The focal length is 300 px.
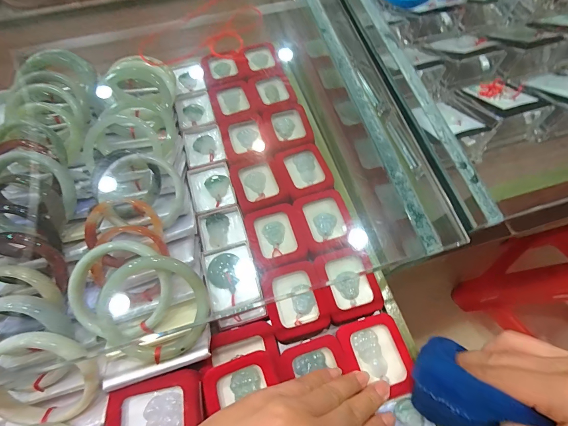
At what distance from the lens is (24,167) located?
12.22 inches

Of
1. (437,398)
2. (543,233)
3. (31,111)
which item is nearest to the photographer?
(437,398)

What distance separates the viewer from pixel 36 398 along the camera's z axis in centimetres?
22.9

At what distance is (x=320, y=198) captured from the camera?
0.324 m

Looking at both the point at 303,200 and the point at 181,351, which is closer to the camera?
the point at 181,351

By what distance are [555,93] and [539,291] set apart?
0.671 metres

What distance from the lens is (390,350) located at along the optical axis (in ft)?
0.872

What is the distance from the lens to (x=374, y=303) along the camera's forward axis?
0.279 meters

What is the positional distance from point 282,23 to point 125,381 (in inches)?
21.56

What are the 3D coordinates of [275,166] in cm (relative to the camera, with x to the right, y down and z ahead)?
(-1.0, -5.2, 34.2)

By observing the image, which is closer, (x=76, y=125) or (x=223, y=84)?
(x=76, y=125)

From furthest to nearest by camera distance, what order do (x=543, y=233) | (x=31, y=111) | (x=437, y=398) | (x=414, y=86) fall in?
1. (x=543, y=233)
2. (x=31, y=111)
3. (x=414, y=86)
4. (x=437, y=398)

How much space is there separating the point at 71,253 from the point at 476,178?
1.111ft

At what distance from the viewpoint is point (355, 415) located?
211 mm

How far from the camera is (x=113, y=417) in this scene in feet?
0.744

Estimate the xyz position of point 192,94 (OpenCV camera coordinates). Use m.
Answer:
(-0.124, -0.161, 0.410)

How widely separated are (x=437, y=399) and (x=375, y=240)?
0.142 m

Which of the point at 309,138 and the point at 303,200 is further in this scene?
the point at 309,138

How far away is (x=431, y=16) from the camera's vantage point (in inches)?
15.80

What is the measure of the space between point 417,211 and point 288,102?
0.759 feet

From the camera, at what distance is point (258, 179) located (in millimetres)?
338

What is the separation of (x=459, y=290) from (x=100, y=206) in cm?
111.9

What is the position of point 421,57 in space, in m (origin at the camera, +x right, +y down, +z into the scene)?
(0.163, -0.185, 0.360)
